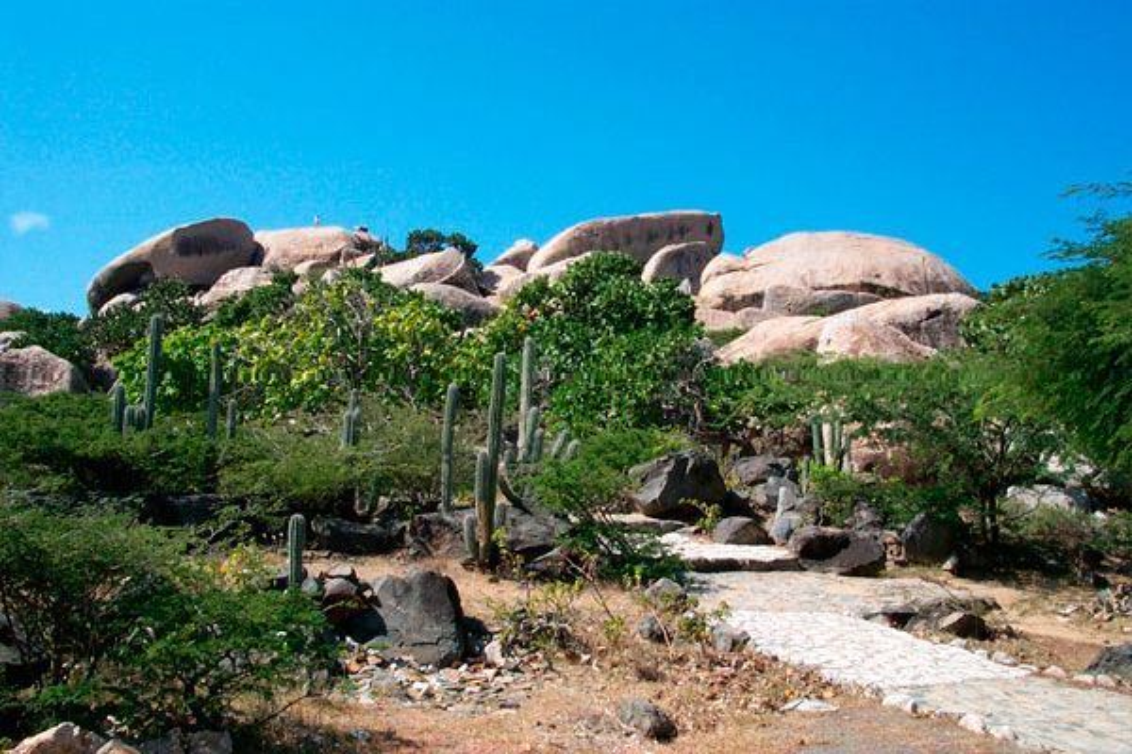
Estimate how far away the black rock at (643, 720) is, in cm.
756.8
